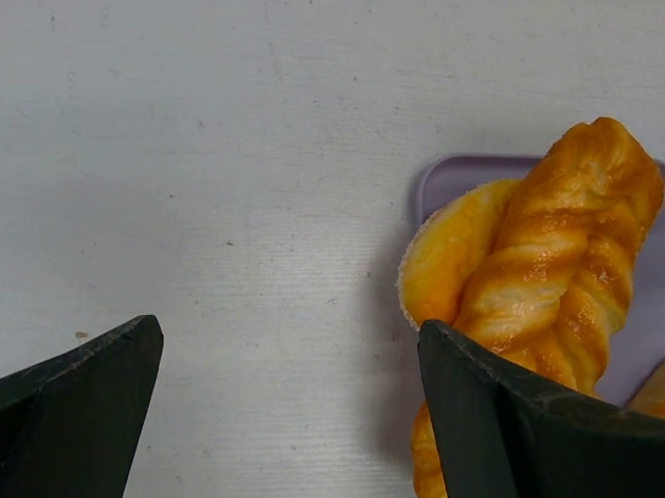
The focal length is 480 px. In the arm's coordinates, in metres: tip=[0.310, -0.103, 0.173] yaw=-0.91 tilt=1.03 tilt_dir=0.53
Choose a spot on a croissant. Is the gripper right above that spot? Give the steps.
Croissant: pixel (537, 283)
Spot straight below the gripper: (246, 334)
Offset right in the image ≈ 0.139 m
Offset up in the image ≈ 0.025 m
Image right, in the arm's axes = (cos(yaw), sin(yaw)) = (cos(-0.91), sin(-0.91)) = (0.614, -0.790)
Image up, in the arm's axes = (-sin(yaw), cos(yaw)) = (0.790, 0.614)
Move = offset right × image right + offset up × image up = 0.139 × (0.614, -0.790) + 0.025 × (0.790, 0.614) = (0.105, -0.094) m
Goal = tip + move = (0.310, -0.103) + (0.105, -0.094) = (0.415, -0.197) m
Length of the move = √(0.105² + (-0.094)²) = 0.141 m
Lined up (within 0.02 m)? 0.141 ≥ 0.02, so no
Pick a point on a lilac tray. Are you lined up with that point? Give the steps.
Lilac tray: pixel (664, 326)
Spot straight below the gripper: (246, 334)
Offset right in the image ≈ 0.312 m
Offset up in the image ≈ 0.007 m
Image right, in the arm's axes = (cos(yaw), sin(yaw)) = (cos(-0.91), sin(-0.91)) = (0.614, -0.790)
Image up, in the arm's axes = (-sin(yaw), cos(yaw)) = (0.790, 0.614)
Move = offset right × image right + offset up × image up = 0.312 × (0.614, -0.790) + 0.007 × (0.790, 0.614) = (0.197, -0.242) m
Goal = tip + move = (0.310, -0.103) + (0.197, -0.242) = (0.507, -0.345) m
Length of the move = √(0.197² + (-0.242)²) = 0.312 m
Lined up (within 0.02 m)? 0.312 ≥ 0.02, so no
